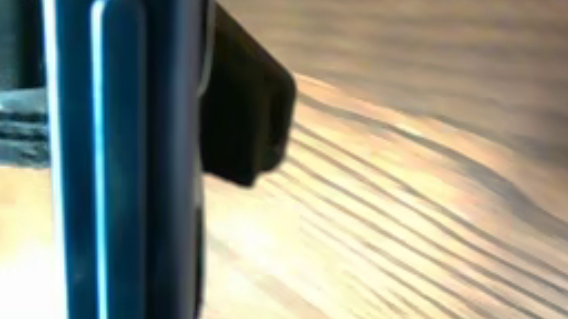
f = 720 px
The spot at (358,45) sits 0.22 meters from the camera.
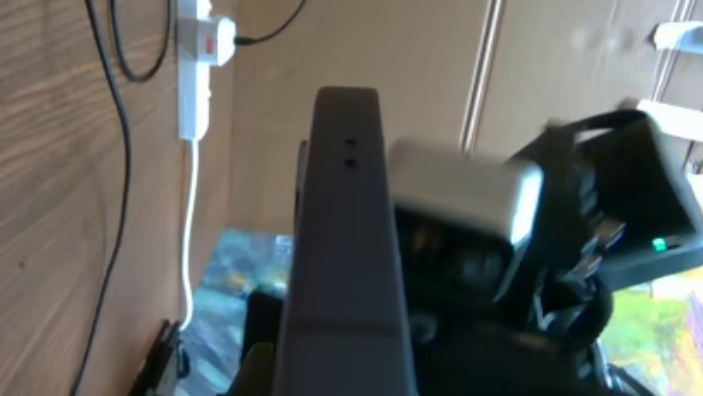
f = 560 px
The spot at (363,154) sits 0.11 meters from the camera.
